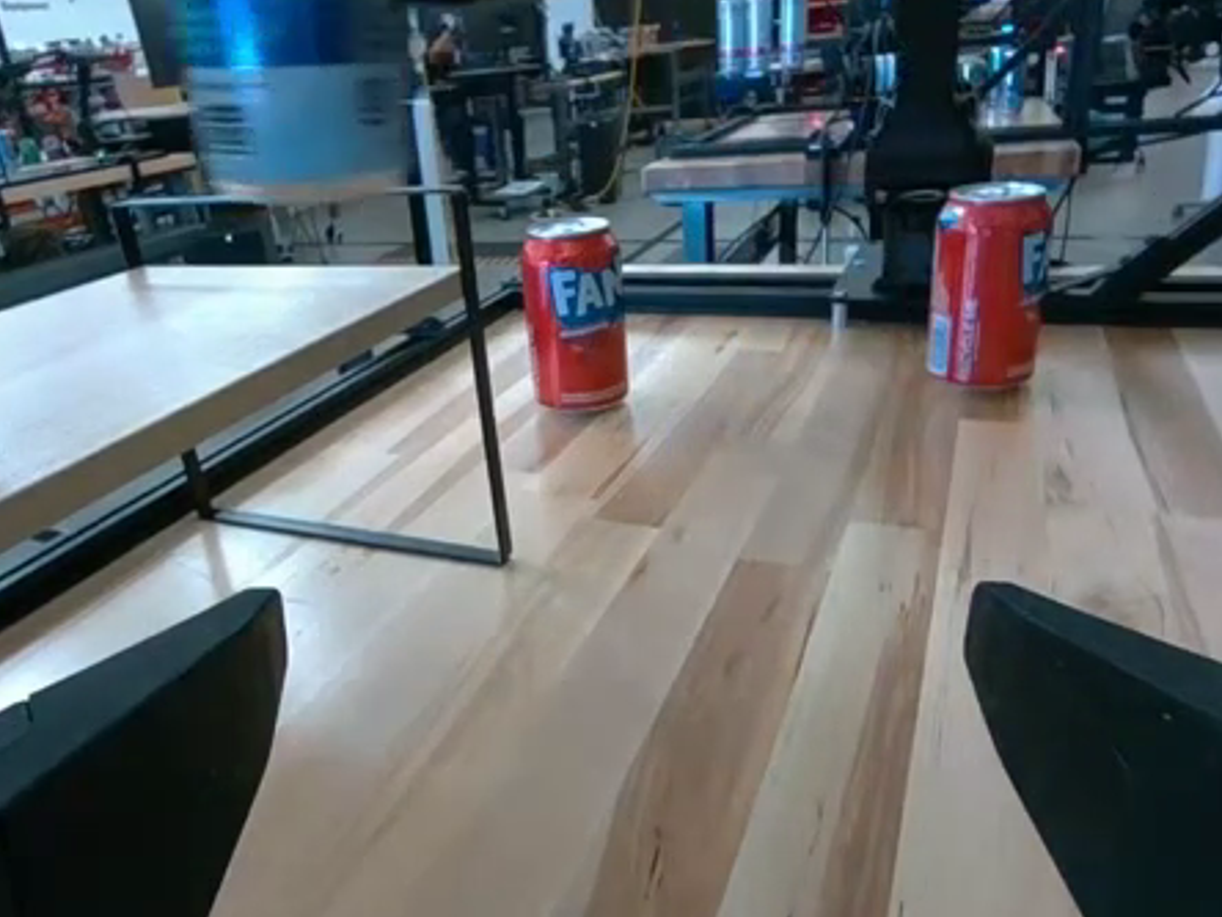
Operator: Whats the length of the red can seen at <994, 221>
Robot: roughly 12.4 cm
